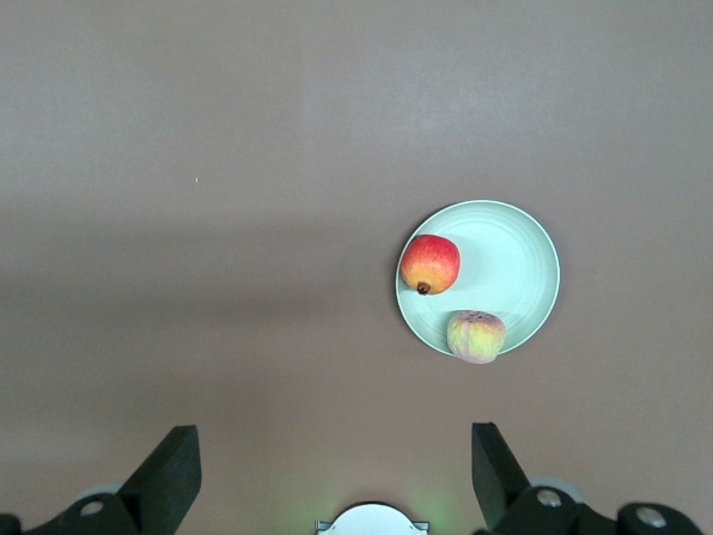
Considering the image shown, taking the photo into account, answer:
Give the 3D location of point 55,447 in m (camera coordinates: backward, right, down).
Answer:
(-0.735, -0.474, 0.283)

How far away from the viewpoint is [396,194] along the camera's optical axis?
625mm

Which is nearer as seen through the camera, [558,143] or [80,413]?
[558,143]

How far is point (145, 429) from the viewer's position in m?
0.722

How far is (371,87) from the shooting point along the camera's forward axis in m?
0.595

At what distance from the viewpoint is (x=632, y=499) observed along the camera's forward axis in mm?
715

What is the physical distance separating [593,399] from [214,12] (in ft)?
2.461

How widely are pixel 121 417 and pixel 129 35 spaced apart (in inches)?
21.59

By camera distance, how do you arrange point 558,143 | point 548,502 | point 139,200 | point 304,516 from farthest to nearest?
point 304,516 > point 139,200 > point 558,143 > point 548,502

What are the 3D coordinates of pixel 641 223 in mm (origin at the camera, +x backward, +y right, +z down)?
(-618, 389, -60)

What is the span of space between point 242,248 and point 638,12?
0.593 meters

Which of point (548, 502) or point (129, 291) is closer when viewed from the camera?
point (548, 502)

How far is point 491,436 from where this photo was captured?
0.135 meters

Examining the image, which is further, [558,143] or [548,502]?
[558,143]

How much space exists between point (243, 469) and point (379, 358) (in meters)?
0.286

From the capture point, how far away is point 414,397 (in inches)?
27.22

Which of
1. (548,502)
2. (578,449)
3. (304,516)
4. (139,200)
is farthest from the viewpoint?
(304,516)

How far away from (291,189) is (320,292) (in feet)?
0.489

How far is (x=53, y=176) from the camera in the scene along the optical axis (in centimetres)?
63.7

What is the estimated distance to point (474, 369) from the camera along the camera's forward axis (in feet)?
2.221

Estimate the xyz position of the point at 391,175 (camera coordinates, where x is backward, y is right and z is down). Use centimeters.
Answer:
(-61.9, 4.7, -12.3)

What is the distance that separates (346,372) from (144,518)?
580mm

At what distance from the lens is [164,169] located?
0.630 meters
